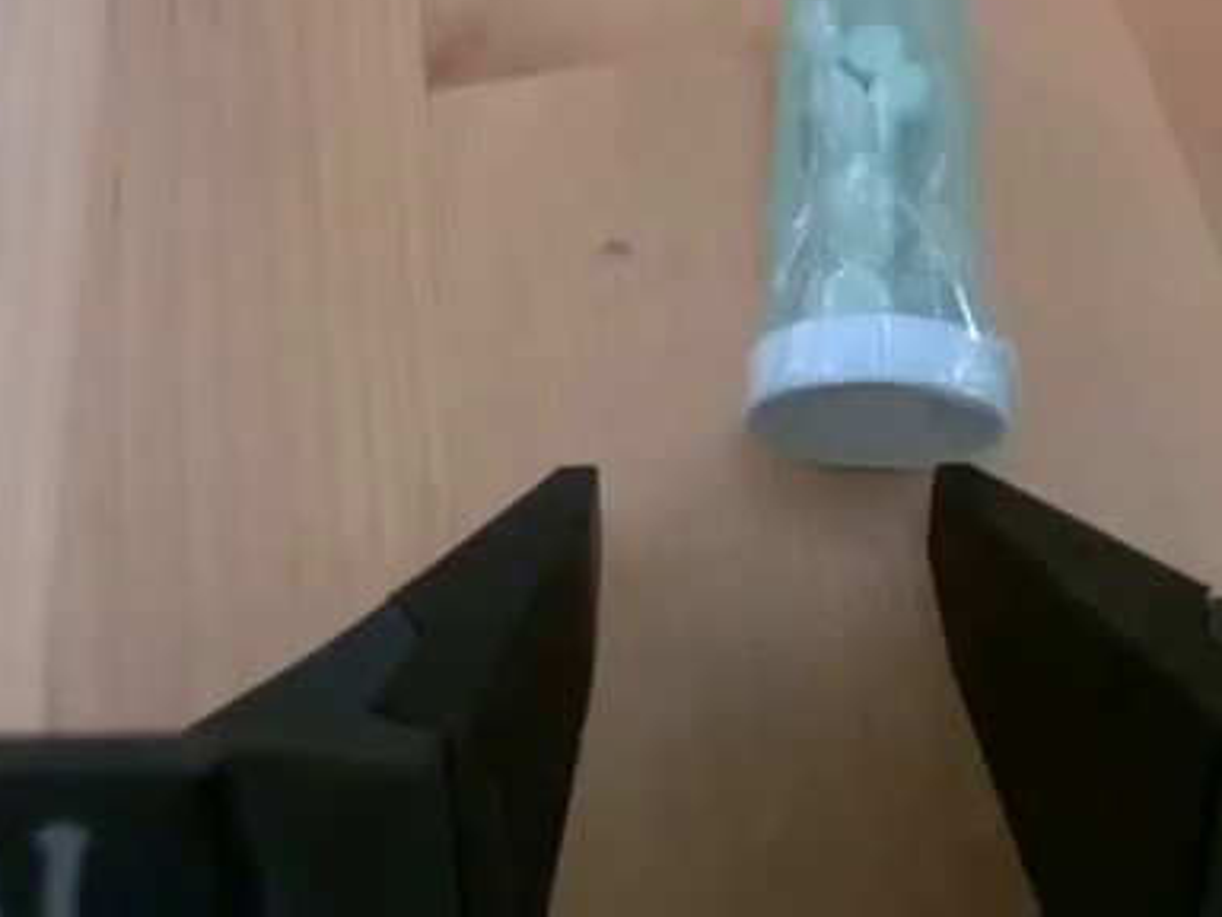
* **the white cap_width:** 0.024 m
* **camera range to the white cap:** 0.095 m
